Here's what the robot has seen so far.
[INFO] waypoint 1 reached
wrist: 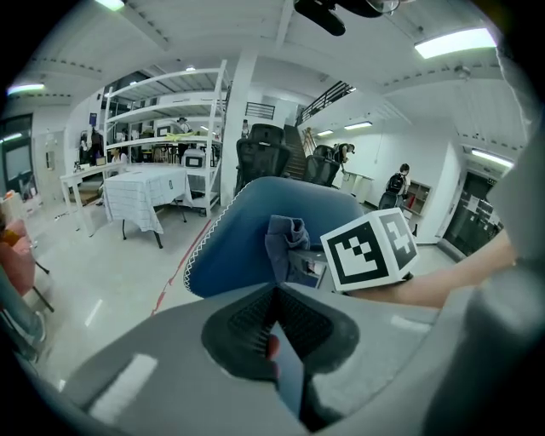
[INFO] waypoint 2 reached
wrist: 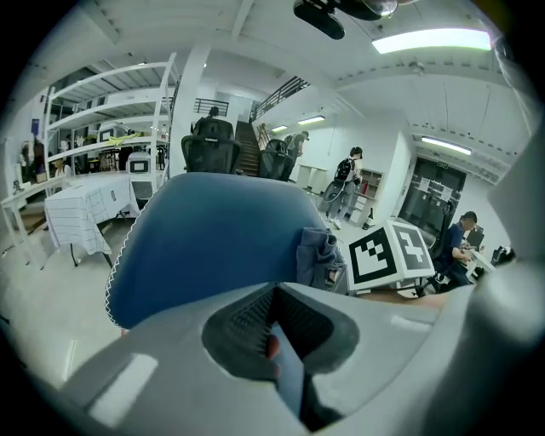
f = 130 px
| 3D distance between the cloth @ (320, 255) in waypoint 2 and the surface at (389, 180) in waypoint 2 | 3.25 m |
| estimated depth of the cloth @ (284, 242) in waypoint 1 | 0.22 m |
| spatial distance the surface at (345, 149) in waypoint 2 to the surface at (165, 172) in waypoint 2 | 3.87 m |
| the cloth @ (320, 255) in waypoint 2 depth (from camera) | 0.23 m |
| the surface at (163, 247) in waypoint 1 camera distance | 0.97 m |
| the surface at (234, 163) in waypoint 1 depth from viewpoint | 1.77 m |
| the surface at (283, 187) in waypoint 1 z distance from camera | 0.24 m |
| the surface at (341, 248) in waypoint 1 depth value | 0.12 m |
